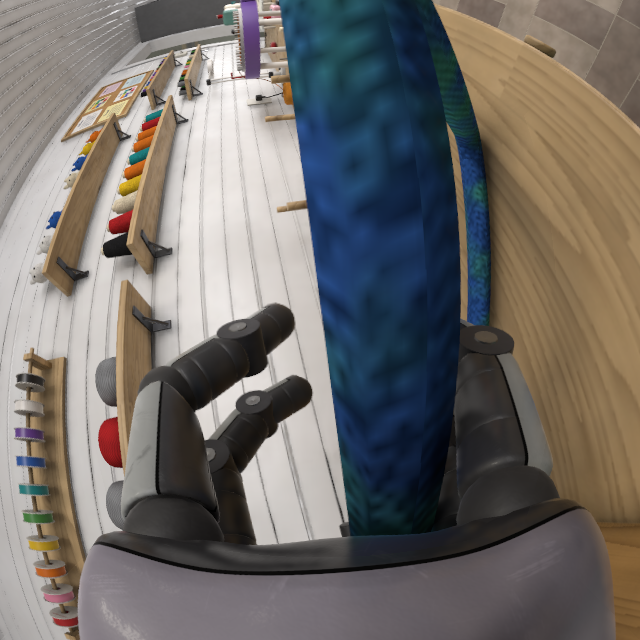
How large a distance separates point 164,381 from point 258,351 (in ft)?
0.118

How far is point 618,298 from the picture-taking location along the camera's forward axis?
140 mm

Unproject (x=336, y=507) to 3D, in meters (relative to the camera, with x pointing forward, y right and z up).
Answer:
(0.511, 0.032, -0.365)

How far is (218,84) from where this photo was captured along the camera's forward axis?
124.1 centimetres

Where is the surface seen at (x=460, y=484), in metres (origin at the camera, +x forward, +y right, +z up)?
(0.046, 0.026, -0.031)

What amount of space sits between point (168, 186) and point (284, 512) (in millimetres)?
986

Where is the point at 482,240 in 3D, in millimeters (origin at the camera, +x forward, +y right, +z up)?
(266, 163, 80)

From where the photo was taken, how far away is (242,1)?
55.9 cm

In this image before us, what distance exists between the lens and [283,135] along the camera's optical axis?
0.996 meters

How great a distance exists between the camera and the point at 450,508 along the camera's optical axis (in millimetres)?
67

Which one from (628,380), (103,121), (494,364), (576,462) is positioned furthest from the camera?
(103,121)

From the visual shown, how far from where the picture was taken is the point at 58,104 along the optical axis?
103.6 centimetres

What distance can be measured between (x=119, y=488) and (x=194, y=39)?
13.532 ft

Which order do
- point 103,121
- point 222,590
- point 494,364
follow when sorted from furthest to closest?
point 103,121 > point 494,364 > point 222,590

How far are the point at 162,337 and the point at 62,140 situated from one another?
1.527 m

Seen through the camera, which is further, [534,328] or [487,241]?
[487,241]

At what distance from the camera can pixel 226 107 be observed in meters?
1.101

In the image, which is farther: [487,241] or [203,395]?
[487,241]

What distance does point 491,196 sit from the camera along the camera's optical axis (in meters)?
0.254

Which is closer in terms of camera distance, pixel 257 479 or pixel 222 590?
pixel 222 590

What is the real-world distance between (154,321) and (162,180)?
54.5 cm

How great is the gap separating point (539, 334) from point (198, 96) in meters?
1.710

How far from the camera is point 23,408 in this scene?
417mm
